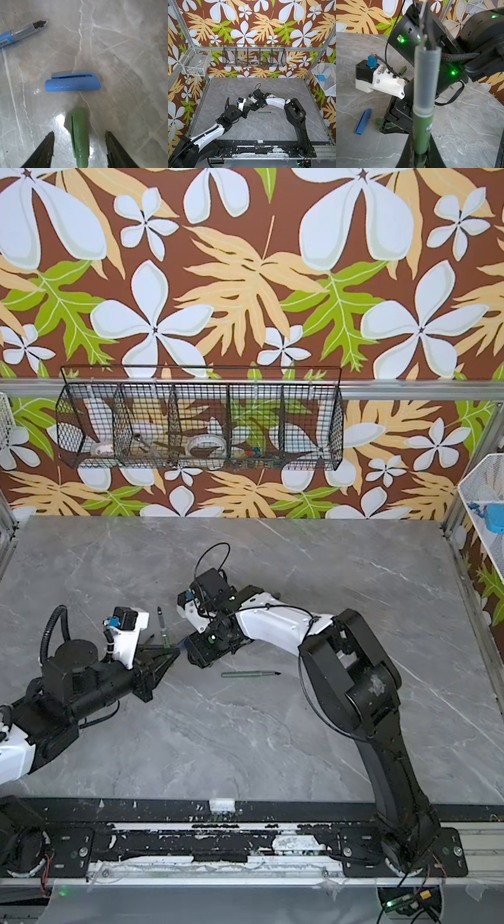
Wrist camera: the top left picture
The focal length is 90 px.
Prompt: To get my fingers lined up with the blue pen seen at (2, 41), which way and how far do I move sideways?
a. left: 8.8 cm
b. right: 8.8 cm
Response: a

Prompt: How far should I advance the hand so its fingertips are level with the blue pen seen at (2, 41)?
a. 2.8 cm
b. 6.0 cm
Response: b

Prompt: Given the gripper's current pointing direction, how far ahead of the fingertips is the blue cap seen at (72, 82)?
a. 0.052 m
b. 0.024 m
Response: b

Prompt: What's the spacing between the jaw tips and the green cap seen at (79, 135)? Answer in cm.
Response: 0.3 cm

